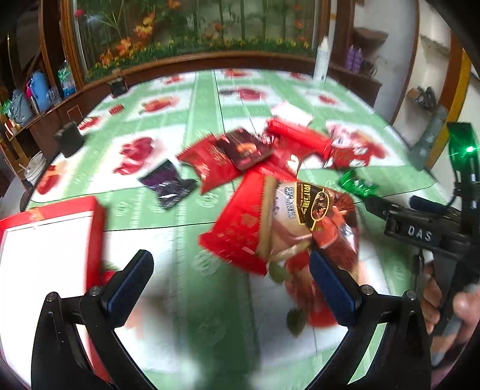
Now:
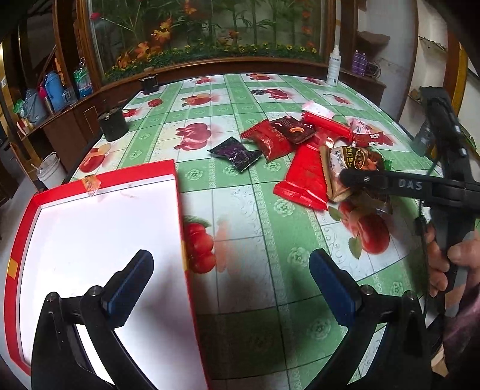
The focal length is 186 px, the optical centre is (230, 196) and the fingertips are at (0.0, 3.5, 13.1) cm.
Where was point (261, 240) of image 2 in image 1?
[171, 302]
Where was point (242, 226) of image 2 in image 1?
[153, 282]
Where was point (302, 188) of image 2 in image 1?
[231, 240]
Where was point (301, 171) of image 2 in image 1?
[235, 213]
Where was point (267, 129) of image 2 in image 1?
[205, 151]
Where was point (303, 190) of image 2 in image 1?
[233, 243]
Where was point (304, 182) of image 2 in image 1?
[237, 231]
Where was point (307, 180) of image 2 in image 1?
[241, 228]
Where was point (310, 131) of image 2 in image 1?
[266, 150]
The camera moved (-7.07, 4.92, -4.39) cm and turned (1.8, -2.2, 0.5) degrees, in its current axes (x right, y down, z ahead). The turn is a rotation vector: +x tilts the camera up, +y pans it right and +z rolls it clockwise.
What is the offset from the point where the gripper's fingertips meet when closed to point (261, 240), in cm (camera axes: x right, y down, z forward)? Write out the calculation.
Match in image 1: (171, 302)
Lens distortion: too large to triangulate
Estimated depth: about 16.9 cm
Right of the camera = (x - centre x) * depth / focal length = (261 - 230) * 16.9 / 186 = 2.8 cm
Down from the camera = (y - centre y) * depth / focal length = (240 - 196) * 16.9 / 186 = 4.0 cm
From the fingertips = (right, down, depth) - fingertips = (2.8, 4.0, 16.9) - (0.0, 3.5, 13.1) = (2.8, 0.5, 3.8) cm
Would the fingertips close on that exact spot? no
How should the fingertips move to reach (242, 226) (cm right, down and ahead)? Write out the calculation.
Match in image 1: (153, 282)
Lens distortion: too large to triangulate
Estimated depth: about 17.9 cm
Right of the camera = (x - centre x) * depth / focal length = (242 - 230) * 17.9 / 186 = 1.2 cm
Down from the camera = (y - centre y) * depth / focal length = (226 - 196) * 17.9 / 186 = 2.9 cm
From the fingertips = (right, down, depth) - fingertips = (1.2, 2.9, 17.9) - (0.0, 3.5, 13.1) = (1.2, -0.6, 4.8) cm
Would the fingertips close on that exact spot? no
